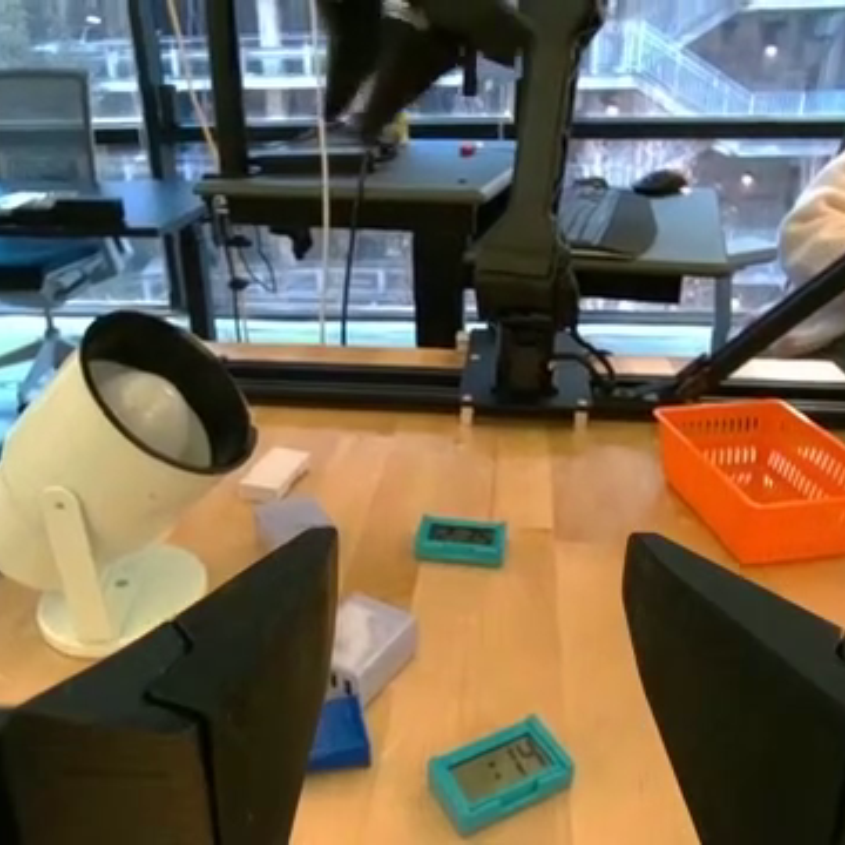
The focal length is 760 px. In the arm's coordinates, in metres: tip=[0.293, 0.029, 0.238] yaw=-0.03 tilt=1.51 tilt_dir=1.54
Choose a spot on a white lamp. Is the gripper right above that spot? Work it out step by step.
White lamp: pixel (132, 433)
Going straight down, the gripper lands: below the picture
Offset right in the picture ~ -0.148 m
Offset up in the picture ~ 0.249 m
Picture right, in the arm's axes = (cos(yaw), sin(yaw)) = (cos(-0.03), sin(-0.03)) = (1.000, -0.030)
Picture up, in the arm's axes = (-sin(yaw), cos(yaw)) = (0.030, 1.000)
Move = offset right * picture right + offset up * picture up = -0.148 * (1.000, -0.030) + 0.249 * (0.030, 1.000) = (-0.141, 0.253) m
Goal = tip + move = (0.293, 0.029) + (-0.141, 0.253) = (0.152, 0.282) m
Distance to move = sqrt((-0.141)**2 + 0.253**2) = 0.290 m
Lined up (within 0.02 m)? 0.290 >= 0.02, so no
